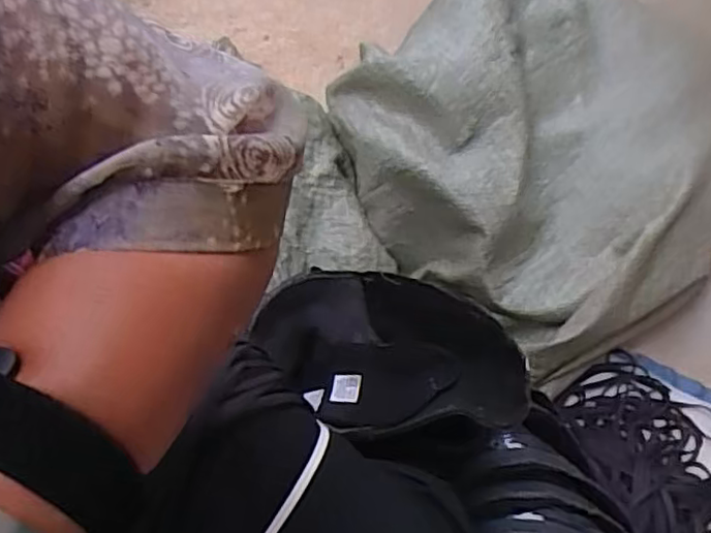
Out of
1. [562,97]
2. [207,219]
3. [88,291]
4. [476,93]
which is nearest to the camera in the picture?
[88,291]

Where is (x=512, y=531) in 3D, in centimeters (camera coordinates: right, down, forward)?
(13.5, 22.8, 57.2)

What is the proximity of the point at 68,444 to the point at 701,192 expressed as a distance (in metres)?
0.732

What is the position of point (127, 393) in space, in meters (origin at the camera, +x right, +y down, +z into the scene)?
(-0.064, 0.035, 0.186)

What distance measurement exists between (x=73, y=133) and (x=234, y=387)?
0.224 m

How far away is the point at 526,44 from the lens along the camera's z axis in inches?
30.61

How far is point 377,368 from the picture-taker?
60.4cm

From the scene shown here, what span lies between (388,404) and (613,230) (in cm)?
35.6

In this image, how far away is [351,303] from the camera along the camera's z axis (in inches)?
24.16

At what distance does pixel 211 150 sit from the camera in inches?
8.27

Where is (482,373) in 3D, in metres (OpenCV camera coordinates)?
(0.101, 0.085, 0.531)

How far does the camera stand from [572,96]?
2.622 feet

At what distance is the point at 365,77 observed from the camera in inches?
29.79

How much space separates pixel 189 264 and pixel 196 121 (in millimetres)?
49

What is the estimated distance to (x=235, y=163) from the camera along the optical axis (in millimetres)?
219

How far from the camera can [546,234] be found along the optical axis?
77.7cm

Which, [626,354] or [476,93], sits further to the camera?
[626,354]

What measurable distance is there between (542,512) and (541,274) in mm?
282

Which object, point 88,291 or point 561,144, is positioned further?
point 561,144

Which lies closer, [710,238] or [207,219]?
[207,219]

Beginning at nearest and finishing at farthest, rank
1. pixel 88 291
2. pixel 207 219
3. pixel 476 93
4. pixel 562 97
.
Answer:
1. pixel 88 291
2. pixel 207 219
3. pixel 476 93
4. pixel 562 97

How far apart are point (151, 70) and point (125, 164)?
1.29 inches

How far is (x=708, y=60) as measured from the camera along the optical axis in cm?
78.8
